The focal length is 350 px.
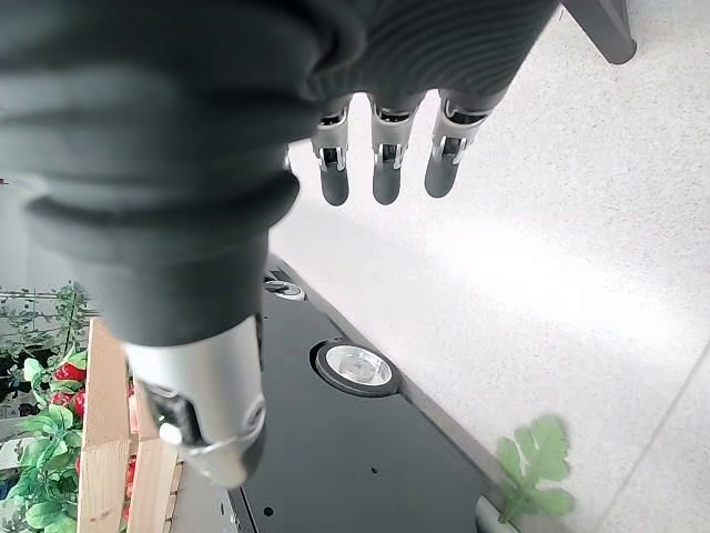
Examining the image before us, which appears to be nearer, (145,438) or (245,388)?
(245,388)

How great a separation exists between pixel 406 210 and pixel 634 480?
529 millimetres

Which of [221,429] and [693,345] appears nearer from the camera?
[221,429]

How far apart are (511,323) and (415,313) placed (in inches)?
7.42

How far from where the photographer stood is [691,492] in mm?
337

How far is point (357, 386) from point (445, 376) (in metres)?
0.151

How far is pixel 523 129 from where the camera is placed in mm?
523

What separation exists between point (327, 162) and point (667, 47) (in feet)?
1.587

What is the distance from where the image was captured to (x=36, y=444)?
50.9cm

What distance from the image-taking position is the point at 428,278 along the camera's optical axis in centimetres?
64.5

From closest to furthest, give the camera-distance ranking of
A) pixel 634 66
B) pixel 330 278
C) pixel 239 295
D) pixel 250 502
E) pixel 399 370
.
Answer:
pixel 239 295 → pixel 250 502 → pixel 634 66 → pixel 399 370 → pixel 330 278

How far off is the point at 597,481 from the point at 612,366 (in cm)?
13.4

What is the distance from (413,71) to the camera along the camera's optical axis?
0.078 metres

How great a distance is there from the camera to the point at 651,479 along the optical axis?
1.198ft

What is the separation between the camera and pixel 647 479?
1.206 ft

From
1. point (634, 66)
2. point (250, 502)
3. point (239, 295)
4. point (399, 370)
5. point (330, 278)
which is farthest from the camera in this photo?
point (330, 278)

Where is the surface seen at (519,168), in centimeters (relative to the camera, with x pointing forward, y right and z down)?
(52.2, 26.9, -16.9)

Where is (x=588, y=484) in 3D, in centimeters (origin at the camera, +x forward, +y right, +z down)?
(40.9, 29.3, 23.8)

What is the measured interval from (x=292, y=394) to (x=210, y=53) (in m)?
0.489

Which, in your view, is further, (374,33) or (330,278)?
(330,278)

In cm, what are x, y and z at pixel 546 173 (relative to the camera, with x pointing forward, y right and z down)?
(49.0, 28.9, -15.1)

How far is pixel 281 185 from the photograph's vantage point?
61mm

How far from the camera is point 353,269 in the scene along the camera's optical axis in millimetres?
857
